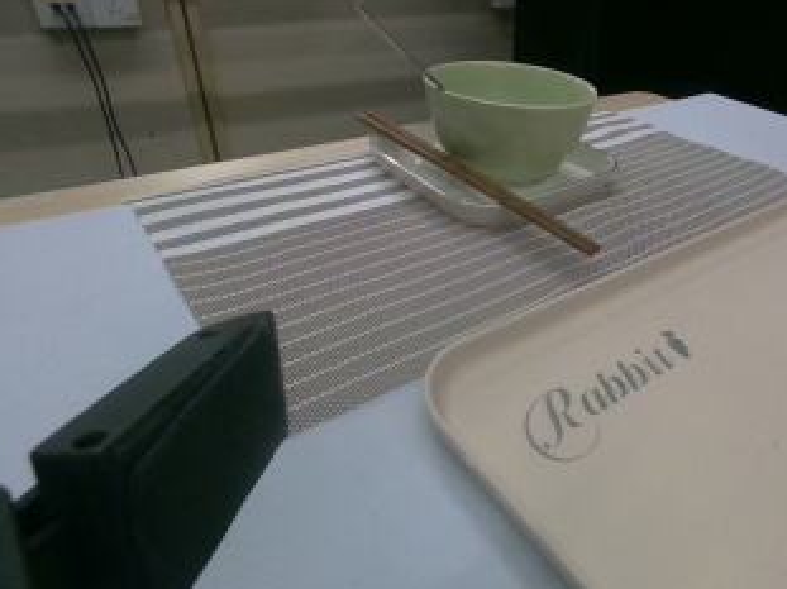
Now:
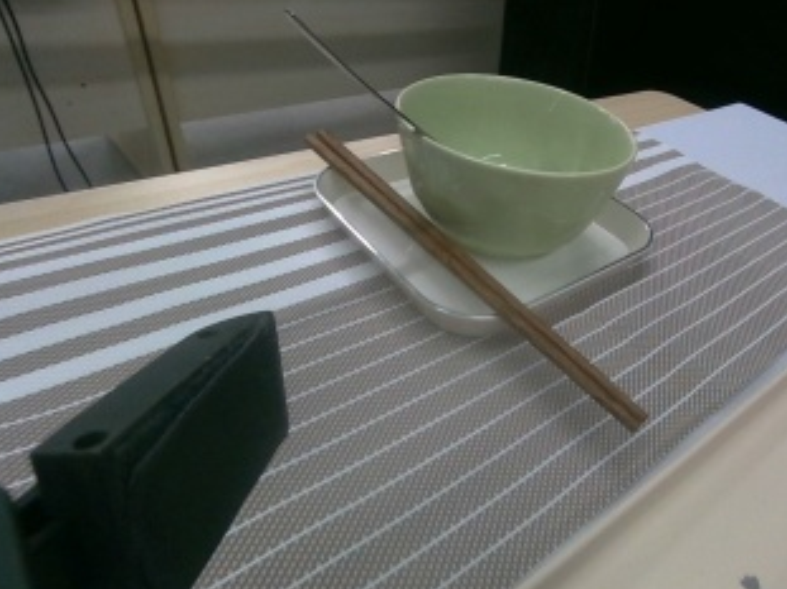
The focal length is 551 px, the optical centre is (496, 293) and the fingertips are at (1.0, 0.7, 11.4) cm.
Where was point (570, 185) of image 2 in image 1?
[549, 116]
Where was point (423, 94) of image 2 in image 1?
[447, 70]
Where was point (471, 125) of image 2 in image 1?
[482, 90]
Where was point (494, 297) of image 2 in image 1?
[496, 192]
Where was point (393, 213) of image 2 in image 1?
[424, 153]
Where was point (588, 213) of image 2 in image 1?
[565, 143]
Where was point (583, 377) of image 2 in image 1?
[556, 229]
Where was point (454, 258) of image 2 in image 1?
[468, 174]
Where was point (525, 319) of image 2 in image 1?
[516, 202]
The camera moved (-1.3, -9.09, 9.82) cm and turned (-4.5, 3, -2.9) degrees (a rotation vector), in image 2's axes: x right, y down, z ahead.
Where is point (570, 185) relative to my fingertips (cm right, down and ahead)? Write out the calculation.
Same point in image 1: (549, 116)
Lens distortion: small
Without the rotation = (549, 116) rotated by (4.5, -3, 2.9) degrees = (531, 70)
Shift in y = 70 - 185 = -115 px
Pixels from centre = 70 - 293 = -223 px
Depth = (focal length · move down - pixels from centre · move ahead) / shift = (551 · (-9.09) - (-223) · 9.82) / (-115) = (-5008.59 - (-2189.86)) / (-115) = -2818.73 / (-115) = 24.5 cm
Right of the camera = (x - centre x) · depth / focal length = (570 - 496) · 24.5 / 551 = 3.3 cm
Down from the camera = (y - centre y) · depth / focal length = (185 - 293) · 24.5 / 551 = -4.8 cm
Offset = (right, down, depth) - fingertips = (3.3, -4.8, 24.5) - (1.0, 0.7, 11.4) = (2.3, -5.5, 13.1) cm
Would closing now pinch that exact spot? no
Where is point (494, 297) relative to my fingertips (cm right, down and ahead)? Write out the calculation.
Same point in image 1: (496, 192)
Lens distortion: small
Without the rotation = (496, 192) rotated by (4.5, -3, 2.9) degrees = (473, 146)
Shift in y = 146 - 297 = -151 px
Pixels from centre = 146 - 293 = -147 px
Depth = (focal length · move down - pixels from centre · move ahead) / shift = (551 · (-9.09) - (-147) · 9.82) / (-151) = (-5008.59 - (-1443.54)) / (-151) = -3565.05 / (-151) = 23.6 cm
Right of the camera = (x - centre x) · depth / focal length = (494 - 496) · 23.6 / 551 = -0.1 cm
Down from the camera = (y - centre y) · depth / focal length = (297 - 293) · 23.6 / 551 = 0.2 cm
Offset = (right, down, depth) - fingertips = (-0.1, 0.2, 23.6) - (1.0, 0.7, 11.4) = (-1.1, -0.5, 12.2) cm
Would closing now pinch that exact spot? no
